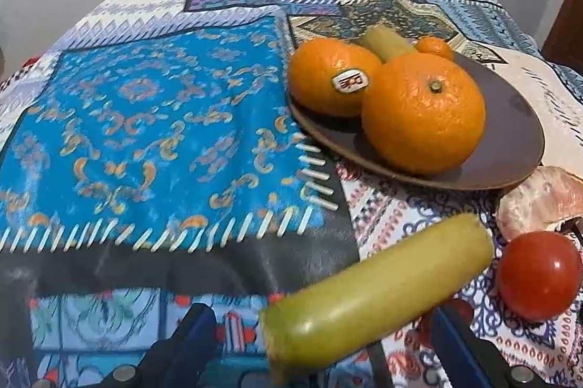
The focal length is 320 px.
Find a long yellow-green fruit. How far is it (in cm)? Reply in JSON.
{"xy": [318, 325], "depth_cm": 11.3}
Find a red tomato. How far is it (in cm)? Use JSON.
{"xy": [541, 268], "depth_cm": 12.5}
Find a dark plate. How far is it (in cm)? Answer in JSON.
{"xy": [509, 152], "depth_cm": 19.2}
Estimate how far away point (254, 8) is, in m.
0.305
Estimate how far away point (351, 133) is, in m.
0.191
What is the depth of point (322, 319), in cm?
11.4
